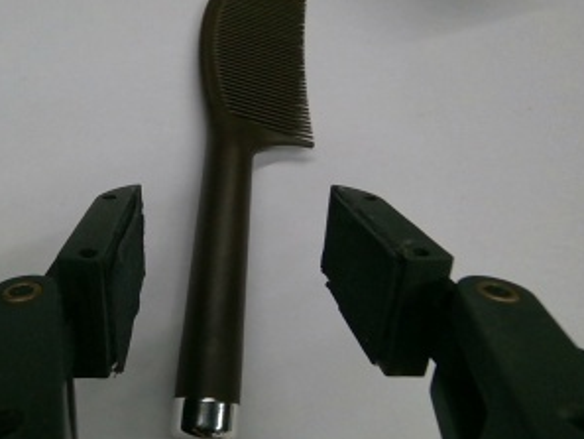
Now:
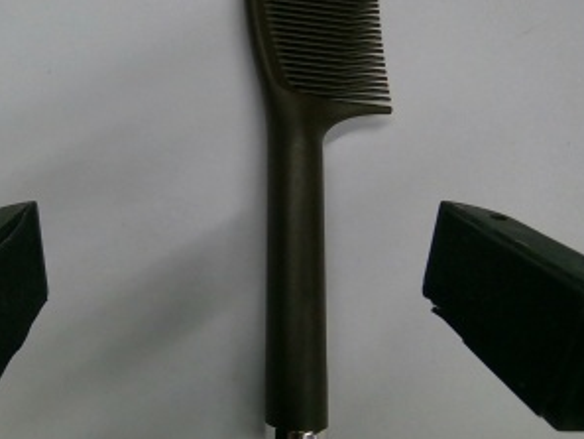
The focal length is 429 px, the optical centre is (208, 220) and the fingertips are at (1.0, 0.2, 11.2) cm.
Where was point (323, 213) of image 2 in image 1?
[250, 211]
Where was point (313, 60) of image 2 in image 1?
[250, 94]
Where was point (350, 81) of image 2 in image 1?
[280, 116]
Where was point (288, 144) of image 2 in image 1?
[223, 148]
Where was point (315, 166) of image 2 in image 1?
[244, 169]
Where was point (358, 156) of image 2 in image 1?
[286, 181]
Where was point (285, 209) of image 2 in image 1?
[215, 200]
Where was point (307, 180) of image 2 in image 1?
[237, 179]
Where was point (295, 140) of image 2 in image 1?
[230, 147]
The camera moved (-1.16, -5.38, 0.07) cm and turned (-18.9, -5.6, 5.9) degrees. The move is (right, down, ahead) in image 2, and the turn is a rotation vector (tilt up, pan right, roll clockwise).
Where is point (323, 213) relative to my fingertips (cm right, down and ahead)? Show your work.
Match in image 1: (250, 211)
Lens distortion: small
Without the rotation = (250, 211) rotated by (18.9, 5.6, -5.9) degrees = (288, 55)
Parallax in y = 55 - 213 = -158 px
Pixels from centre = 55 - 220 = -165 px
Depth = (focal length * move down - pixels from centre * move ahead) / parallax = (429 * (-5.38) - (-165) * 0.07) / (-158) = (-2308.02 - (-11.55)) / (-158) = -2296.47 / (-158) = 14.5 cm
Right of the camera = (x - centre x) * depth / focal length = (323 - 208) * 14.5 / 429 = 3.9 cm
Down from the camera = (y - centre y) * depth / focal length = (213 - 220) * 14.5 / 429 = -0.2 cm
Offset = (right, down, depth) - fingertips = (3.9, -0.2, 14.5) - (1.0, 0.2, 11.2) = (2.9, -0.4, 3.3) cm
If I closed now, would that point be between the fingertips? no
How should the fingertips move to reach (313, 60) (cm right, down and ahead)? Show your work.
Match in image 1: (250, 94)
Lens distortion: small
Without the rotation = (250, 94) rotated by (18.9, 5.6, -5.9) degrees = (281, -94)
Parallax in y = -94 - 60 = -154 px
Pixels from centre = -94 - 220 = -314 px
Depth = (focal length * move down - pixels from centre * move ahead) / parallax = (429 * (-5.38) - (-314) * 0.07) / (-154) = (-2308.02 - (-21.98)) / (-154) = -2286.04 / (-154) = 14.8 cm
Right of the camera = (x - centre x) * depth / focal length = (313 - 208) * 14.8 / 429 = 3.6 cm
Down from the camera = (y - centre y) * depth / focal length = (60 - 220) * 14.8 / 429 = -5.5 cm
Offset = (right, down, depth) - fingertips = (3.6, -5.5, 14.8) - (1.0, 0.2, 11.2) = (2.6, -5.7, 3.6) cm
If I closed now, would that point be between the fingertips? no
